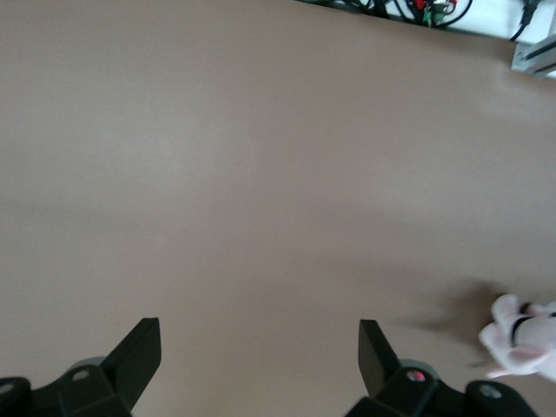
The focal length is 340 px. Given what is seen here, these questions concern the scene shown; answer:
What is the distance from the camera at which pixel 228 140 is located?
551 millimetres

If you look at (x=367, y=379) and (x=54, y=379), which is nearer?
(x=367, y=379)

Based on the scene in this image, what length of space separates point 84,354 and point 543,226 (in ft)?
2.702

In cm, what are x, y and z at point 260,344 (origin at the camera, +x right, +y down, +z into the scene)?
(-3.6, 23.0, 58.5)

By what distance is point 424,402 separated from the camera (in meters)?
0.093

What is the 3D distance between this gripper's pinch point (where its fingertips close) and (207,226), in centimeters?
41.7

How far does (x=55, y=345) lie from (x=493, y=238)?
77.9 cm

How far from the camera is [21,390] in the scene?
100 millimetres

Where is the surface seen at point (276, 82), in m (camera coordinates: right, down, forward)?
(-0.007, -0.209, 0.544)

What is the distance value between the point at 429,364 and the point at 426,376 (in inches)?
22.84

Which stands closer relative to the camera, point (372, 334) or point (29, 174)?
point (372, 334)

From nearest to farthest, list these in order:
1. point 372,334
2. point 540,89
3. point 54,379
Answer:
point 372,334
point 540,89
point 54,379

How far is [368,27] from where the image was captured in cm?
53.8

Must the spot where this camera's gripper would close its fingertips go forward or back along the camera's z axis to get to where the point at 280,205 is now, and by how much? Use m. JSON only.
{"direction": "forward", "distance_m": 0.398}

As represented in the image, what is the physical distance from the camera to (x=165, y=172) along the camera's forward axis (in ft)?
1.820

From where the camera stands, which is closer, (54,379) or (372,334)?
(372,334)

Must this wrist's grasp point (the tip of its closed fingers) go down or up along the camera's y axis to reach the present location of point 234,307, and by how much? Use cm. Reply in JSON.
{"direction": "down", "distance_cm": 10.1}

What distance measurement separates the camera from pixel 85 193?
1.825ft

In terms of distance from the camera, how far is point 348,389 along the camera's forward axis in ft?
1.953

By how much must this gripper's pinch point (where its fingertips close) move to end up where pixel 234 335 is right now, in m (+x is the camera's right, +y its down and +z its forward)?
(-0.071, 0.152, 0.419)

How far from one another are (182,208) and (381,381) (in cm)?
49.2

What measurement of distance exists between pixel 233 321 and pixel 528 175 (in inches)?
22.05

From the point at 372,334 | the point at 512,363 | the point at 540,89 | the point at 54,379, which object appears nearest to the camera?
the point at 372,334

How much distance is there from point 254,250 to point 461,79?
444 millimetres

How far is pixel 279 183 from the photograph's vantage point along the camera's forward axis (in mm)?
559

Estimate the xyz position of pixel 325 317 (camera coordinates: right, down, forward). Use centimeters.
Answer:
(7.7, 18.2, 58.2)

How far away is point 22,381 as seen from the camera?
0.104 metres
